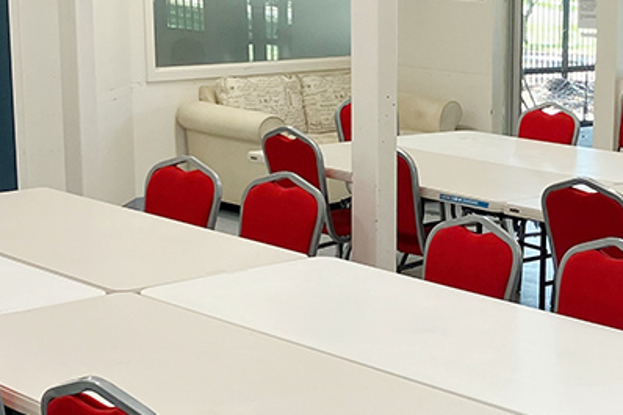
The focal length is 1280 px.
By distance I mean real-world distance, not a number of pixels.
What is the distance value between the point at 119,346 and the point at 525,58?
6581mm

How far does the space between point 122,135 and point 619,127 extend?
11.0 ft

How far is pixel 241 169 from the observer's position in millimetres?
8450

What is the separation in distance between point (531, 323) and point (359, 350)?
0.51m

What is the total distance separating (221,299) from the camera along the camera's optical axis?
152 inches

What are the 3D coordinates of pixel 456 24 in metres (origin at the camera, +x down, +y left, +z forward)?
(-1.39, -1.09, 9.60)

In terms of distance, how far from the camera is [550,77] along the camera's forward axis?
9.45m

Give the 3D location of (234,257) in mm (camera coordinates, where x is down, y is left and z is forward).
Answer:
(167, 258, 4417)

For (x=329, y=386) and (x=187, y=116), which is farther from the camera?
(x=187, y=116)

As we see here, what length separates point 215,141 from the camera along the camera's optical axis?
8.67m

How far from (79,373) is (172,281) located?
931 mm

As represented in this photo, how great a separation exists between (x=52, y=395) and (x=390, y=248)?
256cm

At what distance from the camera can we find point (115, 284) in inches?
161

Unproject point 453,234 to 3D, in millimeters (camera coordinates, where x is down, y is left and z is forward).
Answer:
(86, -453, 4094)

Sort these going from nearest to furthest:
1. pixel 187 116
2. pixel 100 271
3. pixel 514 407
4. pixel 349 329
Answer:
pixel 514 407, pixel 349 329, pixel 100 271, pixel 187 116

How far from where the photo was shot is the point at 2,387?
314 centimetres

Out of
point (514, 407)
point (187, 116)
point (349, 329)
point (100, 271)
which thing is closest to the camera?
point (514, 407)

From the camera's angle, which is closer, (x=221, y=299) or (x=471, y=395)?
(x=471, y=395)

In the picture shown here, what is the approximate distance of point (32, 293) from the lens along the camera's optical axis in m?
4.00

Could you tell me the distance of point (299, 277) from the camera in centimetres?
411

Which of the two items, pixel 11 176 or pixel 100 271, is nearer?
pixel 100 271

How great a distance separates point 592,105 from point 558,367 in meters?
6.38

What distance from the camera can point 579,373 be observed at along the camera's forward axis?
3.07 metres
